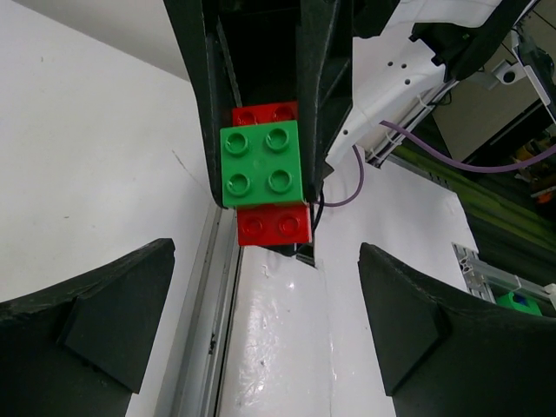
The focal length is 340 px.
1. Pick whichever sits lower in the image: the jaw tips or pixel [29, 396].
pixel [29, 396]
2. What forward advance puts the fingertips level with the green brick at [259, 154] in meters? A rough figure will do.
0.02 metres
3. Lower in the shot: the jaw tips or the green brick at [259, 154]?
the jaw tips
